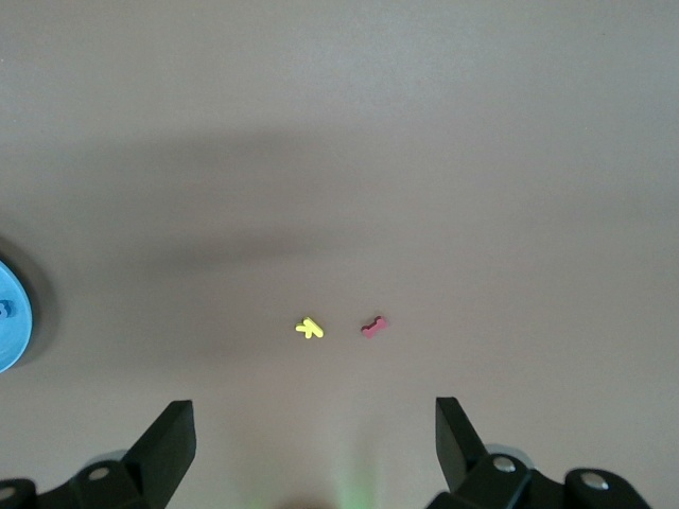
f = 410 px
Find the distance between point 510,210 and the camera. Answer: 50 cm
Where along the depth axis is point 221,424, counting from the camera? Answer: 59 cm
What's the depth to point 568,202? Answer: 51 cm
